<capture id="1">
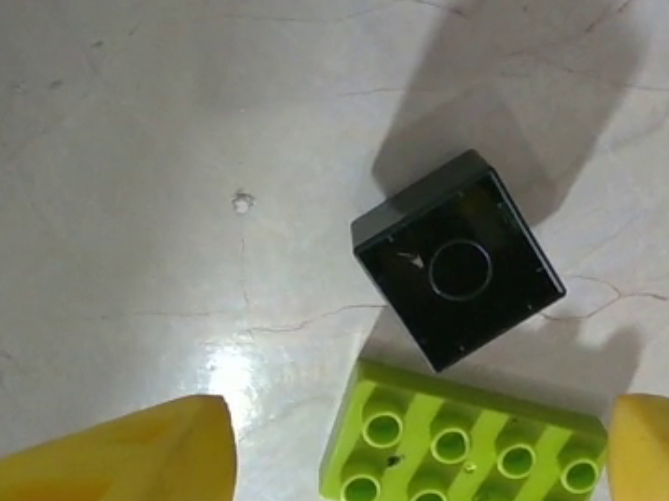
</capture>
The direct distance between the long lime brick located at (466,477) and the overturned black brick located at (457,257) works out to 59 millimetres.
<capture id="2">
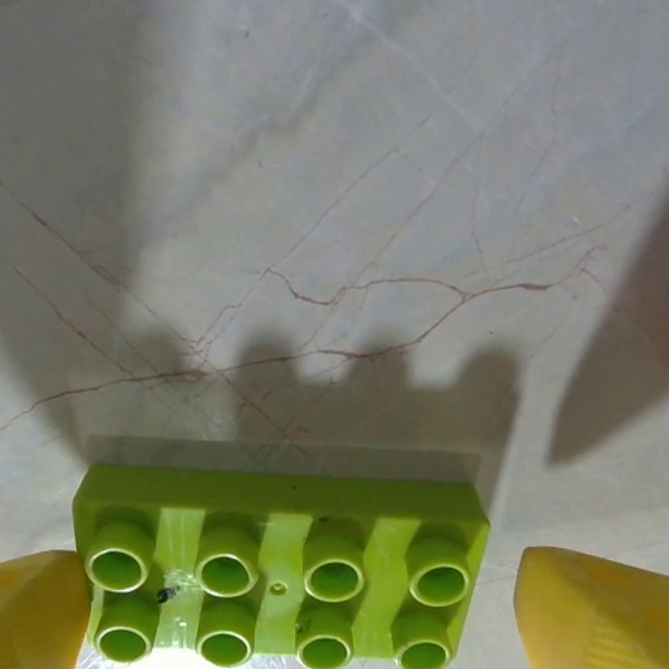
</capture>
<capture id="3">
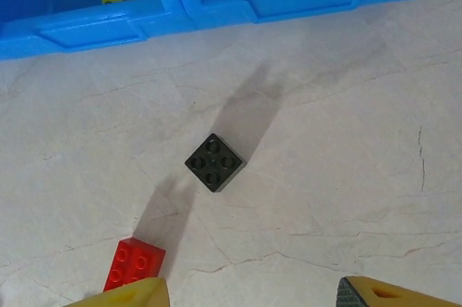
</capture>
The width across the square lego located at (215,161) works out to 34 millimetres.
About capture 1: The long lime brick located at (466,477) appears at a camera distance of 168 millimetres.
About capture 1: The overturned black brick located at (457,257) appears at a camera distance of 145 millimetres.
